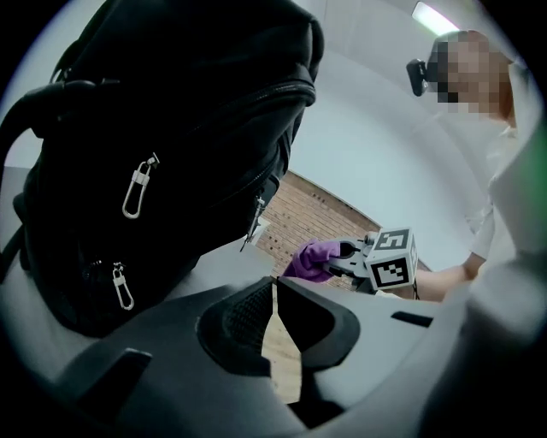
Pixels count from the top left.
**Question:** Compute the depth of the point at <366, 179> in camera coordinates.
**Answer:** Close to 138 cm.

**Question:** Length of the straight line joining the point at <291, 219> and the point at <214, 292>?
**Answer:** Around 159 cm.

**Question:** Range to the point at <214, 292>?
**Answer:** Somewhere near 7 cm.

**Question:** What's the z-distance of the point at <254, 253> from the camera?
**Answer:** Depth: 59 cm.

**Question:** How far off is the point at <366, 179> from the point at <304, 228>?
**Answer:** approx 101 cm

**Question:** distance camera the point at <304, 228>
**Answer:** Maybe 162 cm.

**Question:** please estimate depth for the point at <291, 219>
**Answer:** 164 cm from the camera.

